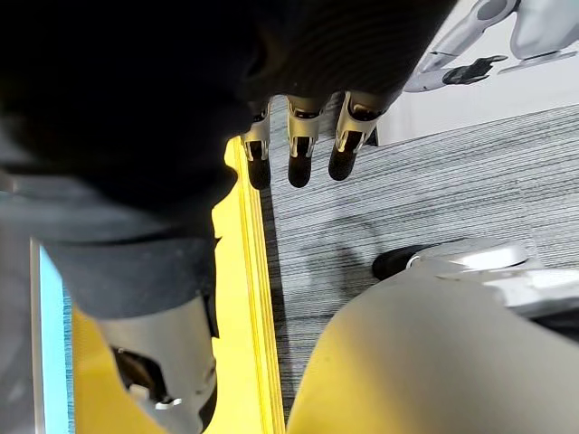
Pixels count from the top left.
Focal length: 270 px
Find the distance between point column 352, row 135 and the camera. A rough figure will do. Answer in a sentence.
I'd say 13 cm.
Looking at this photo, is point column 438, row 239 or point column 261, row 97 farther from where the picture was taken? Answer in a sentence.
Point column 438, row 239 is further.
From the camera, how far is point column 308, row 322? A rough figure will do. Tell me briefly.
Approximately 59 cm.
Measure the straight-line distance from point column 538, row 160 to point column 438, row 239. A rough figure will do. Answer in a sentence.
That's roughly 20 cm.
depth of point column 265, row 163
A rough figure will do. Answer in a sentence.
I'd estimate 18 cm.
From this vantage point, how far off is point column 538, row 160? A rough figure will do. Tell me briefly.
Roughly 45 cm from the viewpoint.
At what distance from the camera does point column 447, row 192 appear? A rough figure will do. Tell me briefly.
50 cm or so.
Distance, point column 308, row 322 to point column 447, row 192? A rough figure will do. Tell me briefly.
~38 cm
